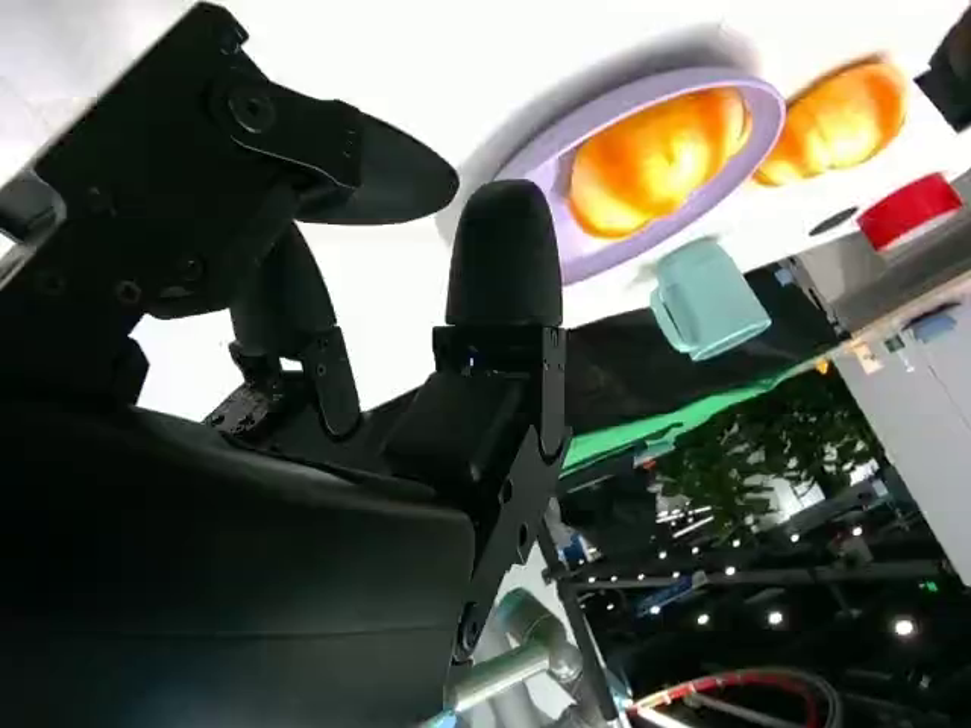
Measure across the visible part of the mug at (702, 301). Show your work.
True span: about 8.6 cm
Endpoints: (660, 328), (742, 276)
Apparent span = sqrt((742 - 660)^2 + (328 - 276)^2) = 97 px
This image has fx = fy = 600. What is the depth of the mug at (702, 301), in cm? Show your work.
Distance = focal length * true span / apparent span = 600 * 8.6 / 97 = 53.2 cm
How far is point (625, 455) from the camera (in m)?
1.49
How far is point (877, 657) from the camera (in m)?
3.59
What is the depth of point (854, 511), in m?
3.75
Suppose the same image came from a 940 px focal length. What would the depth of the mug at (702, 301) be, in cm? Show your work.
Distance = focal length * true span / apparent span = 940 * 8.6 / 97 = 83.3 cm
